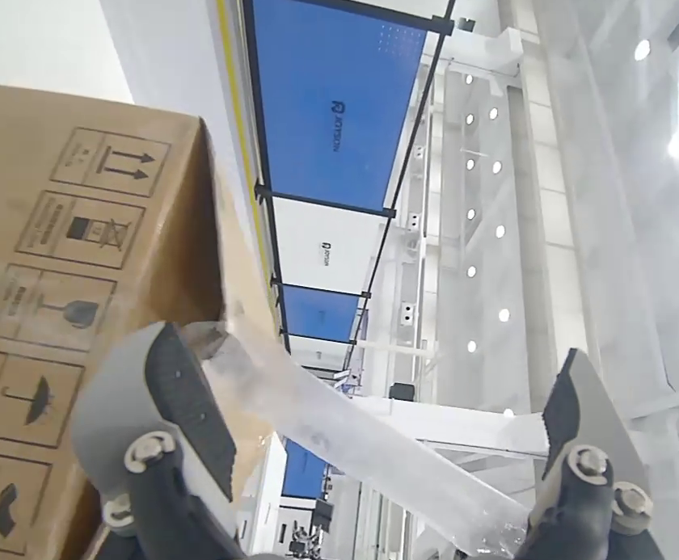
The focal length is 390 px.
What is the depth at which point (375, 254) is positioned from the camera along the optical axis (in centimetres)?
387.9

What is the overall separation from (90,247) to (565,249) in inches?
347.18

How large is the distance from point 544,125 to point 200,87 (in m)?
8.853

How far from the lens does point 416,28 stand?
2.199m

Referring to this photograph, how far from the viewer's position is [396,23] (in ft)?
7.195

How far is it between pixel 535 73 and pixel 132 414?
11274mm

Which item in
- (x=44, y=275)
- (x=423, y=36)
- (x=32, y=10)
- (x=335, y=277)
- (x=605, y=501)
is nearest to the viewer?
(x=605, y=501)

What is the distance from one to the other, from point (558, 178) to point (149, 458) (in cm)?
974.3

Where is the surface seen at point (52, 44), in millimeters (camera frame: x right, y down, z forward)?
(-221, -181, 327)

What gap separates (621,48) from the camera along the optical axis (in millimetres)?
6678

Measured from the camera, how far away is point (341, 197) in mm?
3332

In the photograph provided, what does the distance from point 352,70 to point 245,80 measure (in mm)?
688

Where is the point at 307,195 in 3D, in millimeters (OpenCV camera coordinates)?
(-256, -694, 3374)

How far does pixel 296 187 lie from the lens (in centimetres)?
329.9

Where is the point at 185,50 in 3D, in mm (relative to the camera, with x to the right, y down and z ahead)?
(-670, -996, 1853)

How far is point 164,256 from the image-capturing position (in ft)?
0.624

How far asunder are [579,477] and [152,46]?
191.2cm

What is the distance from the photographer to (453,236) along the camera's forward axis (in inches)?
380.01

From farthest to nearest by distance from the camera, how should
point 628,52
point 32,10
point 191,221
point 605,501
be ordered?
point 628,52 → point 32,10 → point 191,221 → point 605,501

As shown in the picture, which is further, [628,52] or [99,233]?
[628,52]

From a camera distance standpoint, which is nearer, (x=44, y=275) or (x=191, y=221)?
(x=44, y=275)

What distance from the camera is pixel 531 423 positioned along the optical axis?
634.4 cm
